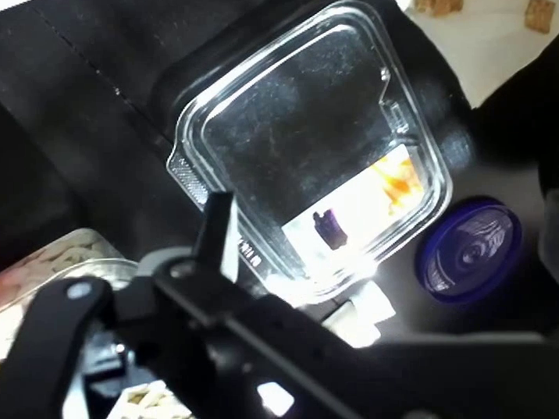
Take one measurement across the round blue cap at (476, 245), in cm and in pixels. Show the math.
Real span ~ 8.5 cm
Edge pixels: (431, 295), (509, 210)
Span in the image = sqrt((509 - 431)**2 + (295 - 210)**2) = 115 px
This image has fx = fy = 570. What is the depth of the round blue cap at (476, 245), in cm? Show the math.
Distance from the camera = focal length * real span / span in the image = 570 * 8.5 / 115 = 42.1 cm
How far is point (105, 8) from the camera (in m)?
0.251
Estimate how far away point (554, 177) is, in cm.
36.3
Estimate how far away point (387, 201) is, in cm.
36.8
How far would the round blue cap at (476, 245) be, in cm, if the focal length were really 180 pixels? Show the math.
Distance from the camera = focal length * real span / span in the image = 180 * 8.5 / 115 = 13.3 cm
